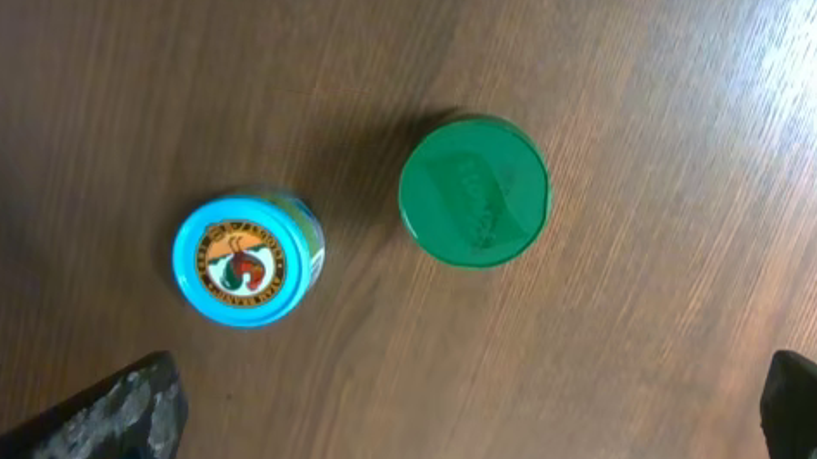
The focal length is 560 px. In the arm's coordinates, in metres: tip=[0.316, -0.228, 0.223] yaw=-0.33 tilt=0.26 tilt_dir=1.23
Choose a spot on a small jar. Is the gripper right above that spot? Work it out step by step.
Small jar: pixel (249, 238)
Where the gripper would land: (477, 200)
Offset right in the image ≈ -0.121 m
Offset up in the image ≈ -0.032 m
Image right, in the arm's axes = (cos(yaw), sin(yaw)) = (cos(-0.33), sin(-0.33)) = (0.946, -0.324)
Image up, in the arm's axes = (-sin(yaw), cos(yaw)) = (0.324, 0.946)
Move = offset right · image right + offset up · image up = -0.121 · (0.946, -0.324) + (-0.032) · (0.324, 0.946) = (-0.125, 0.009) m
Goal = tip + move = (0.316, -0.228) + (-0.125, 0.009) = (0.191, -0.219) m
Length of the move = √((-0.125)² + 0.009²) = 0.125 m
Lined up (within 0.02 m)? 0.125 ≥ 0.02, so no
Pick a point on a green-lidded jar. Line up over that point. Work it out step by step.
Green-lidded jar: pixel (475, 185)
Where the gripper would land: (477, 200)
Offset right in the image ≈ -0.001 m
Offset up in the image ≈ 0.007 m
Image right, in the arm's axes = (cos(yaw), sin(yaw)) = (cos(-0.33), sin(-0.33)) = (0.946, -0.324)
Image up, in the arm's axes = (-sin(yaw), cos(yaw)) = (0.324, 0.946)
Move = offset right · image right + offset up · image up = -0.001 · (0.946, -0.324) + 0.007 · (0.324, 0.946) = (0.001, 0.007) m
Goal = tip + move = (0.316, -0.228) + (0.001, 0.007) = (0.317, -0.221) m
Length of the move = √(0.001² + 0.007²) = 0.007 m
Lined up to begin with (within 0.02 m)? 0.007 < 0.02, so yes
